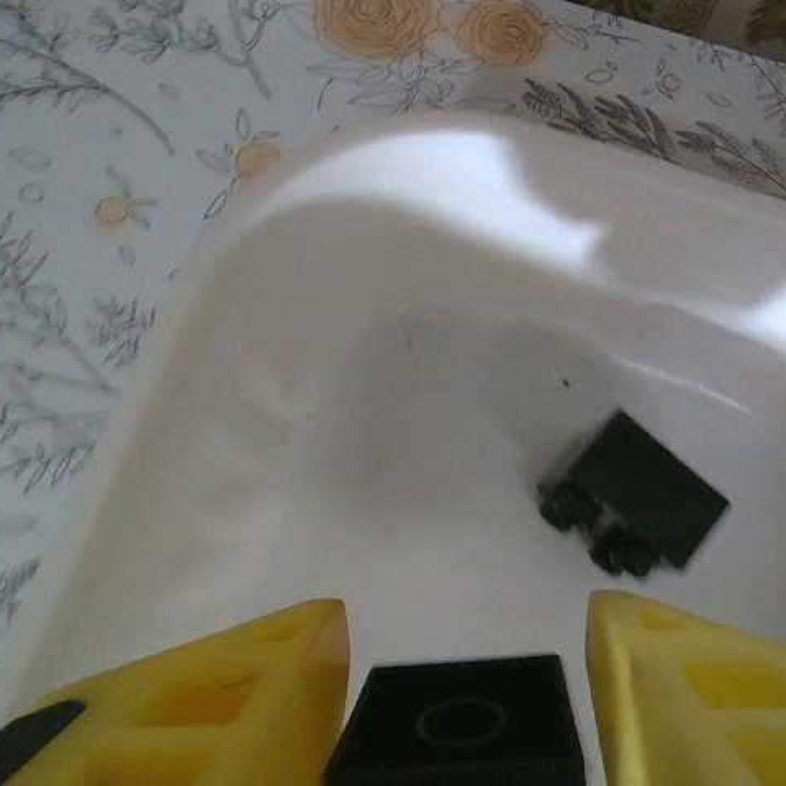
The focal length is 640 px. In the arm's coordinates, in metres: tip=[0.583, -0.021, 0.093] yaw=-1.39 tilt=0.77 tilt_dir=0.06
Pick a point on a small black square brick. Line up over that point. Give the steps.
Small black square brick: at (460, 737)
Where the gripper would land: (437, 617)
Error right in the picture ≈ -0.003 m
Error up in the picture ≈ -0.012 m
Picture right, in the arm's axes = (cos(yaw), sin(yaw)) = (cos(-1.39), sin(-1.39)) = (0.180, -0.984)
Picture up, in the arm's axes = (-sin(yaw), cos(yaw)) = (0.984, 0.180)
Move = error right × picture right + error up × picture up = -0.003 × (0.180, -0.984) + (-0.012) × (0.984, 0.180) = (-0.012, 0.001) m
Goal = tip + move = (0.583, -0.021) + (-0.012, 0.001) = (0.571, -0.020) m
Length of the move = √((-0.012)² + 0.001²) = 0.012 m
Lined up to begin with (within 0.02 m)? 0.012 < 0.02, so yes
